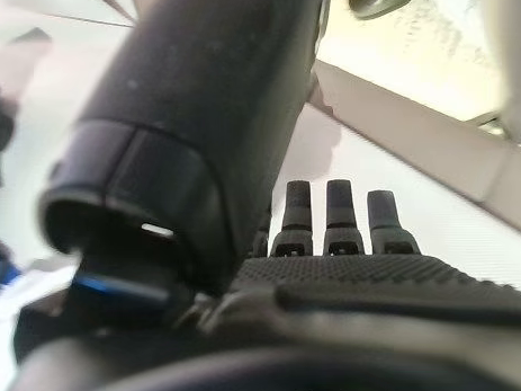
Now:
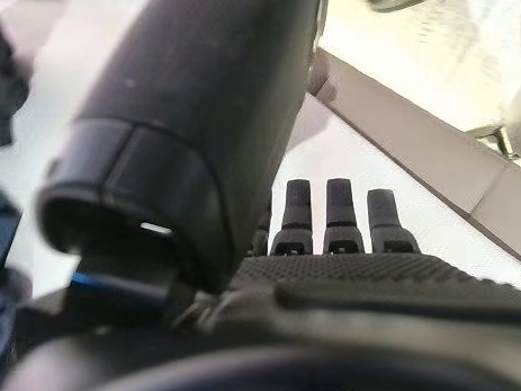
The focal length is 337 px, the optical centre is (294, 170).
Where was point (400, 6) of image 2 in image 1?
[384, 10]
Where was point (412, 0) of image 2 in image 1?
[396, 3]
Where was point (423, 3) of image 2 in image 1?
[408, 4]
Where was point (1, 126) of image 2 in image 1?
out of view
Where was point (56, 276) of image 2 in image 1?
hidden
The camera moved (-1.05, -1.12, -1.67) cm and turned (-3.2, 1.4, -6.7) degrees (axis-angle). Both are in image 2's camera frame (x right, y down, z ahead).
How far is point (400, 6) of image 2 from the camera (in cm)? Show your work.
Match in image 1: (384, 10)
Lens distortion: small
With the camera's turn undone = (384, 10) rotated by (3.2, -1.4, 6.7) degrees = (397, -1)
Shift in y = -1 − 6 = -7 px, too small to triangulate
Estimated depth ≈ 79.5 cm
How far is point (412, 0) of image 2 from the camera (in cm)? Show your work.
Match in image 1: (396, 3)
Lens distortion: small
With the camera's turn undone = (396, 3) rotated by (3.2, -1.4, 6.7) degrees = (410, -7)
Shift in y = -7 − 0 = -7 px, too small to triangulate
Estimated depth ≈ 77.7 cm
